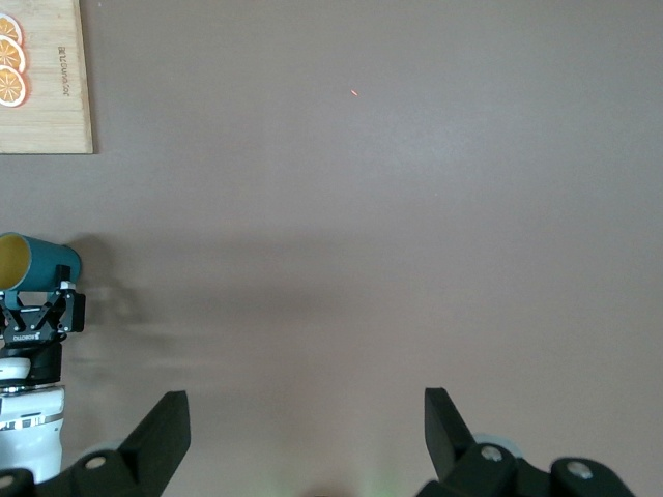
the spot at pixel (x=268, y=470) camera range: 70.8 centimeters.
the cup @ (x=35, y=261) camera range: 54.7 centimeters.
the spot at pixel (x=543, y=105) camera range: 58.0 centimeters.
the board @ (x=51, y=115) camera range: 60.7 centimeters.
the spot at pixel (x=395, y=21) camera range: 57.2 centimeters.
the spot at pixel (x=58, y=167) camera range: 63.6 centimeters.
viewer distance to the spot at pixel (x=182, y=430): 14.5 centimeters.
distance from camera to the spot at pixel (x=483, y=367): 65.3 centimeters.
